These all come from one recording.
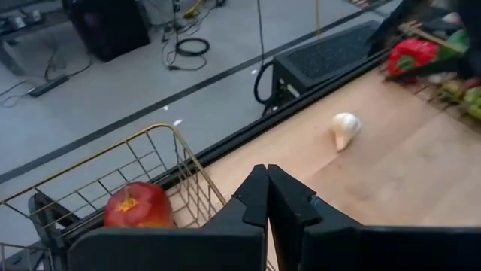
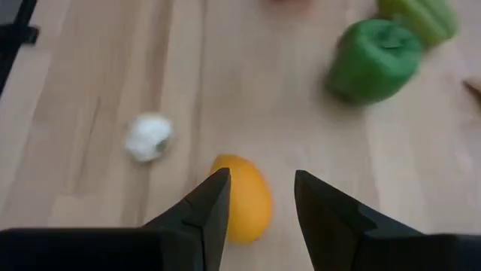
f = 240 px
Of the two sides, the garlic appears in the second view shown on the left.
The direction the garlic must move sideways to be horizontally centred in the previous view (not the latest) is left.
